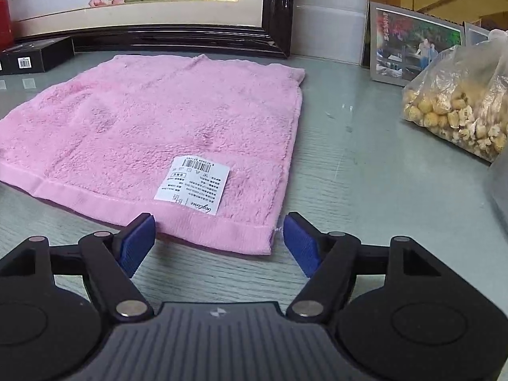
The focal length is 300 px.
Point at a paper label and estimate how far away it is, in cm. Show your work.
Position in the image: (193, 184)
Endpoints: (166, 175), (223, 192)
Size in the image = √((223 - 166)² + (192 - 175)²) = 59 px
Physical size ≈ 3.8 cm
Distance from the camera = focal length × physical size / size in the image = 300 × 3.8 / 59 = 19.3 cm
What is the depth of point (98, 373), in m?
0.04
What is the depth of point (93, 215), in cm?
17.1
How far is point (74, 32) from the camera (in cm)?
55.7
